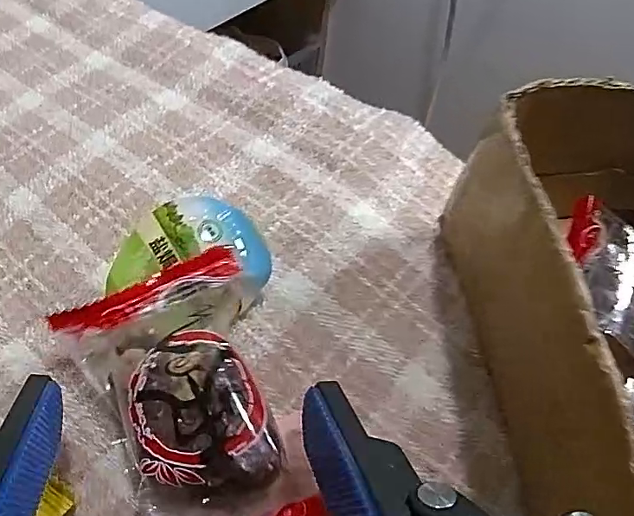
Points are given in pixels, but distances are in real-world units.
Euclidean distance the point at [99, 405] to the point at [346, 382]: 7.1 cm
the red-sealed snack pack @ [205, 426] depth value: 11.1 cm
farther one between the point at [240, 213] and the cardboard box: the point at [240, 213]
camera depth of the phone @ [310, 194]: phone not visible
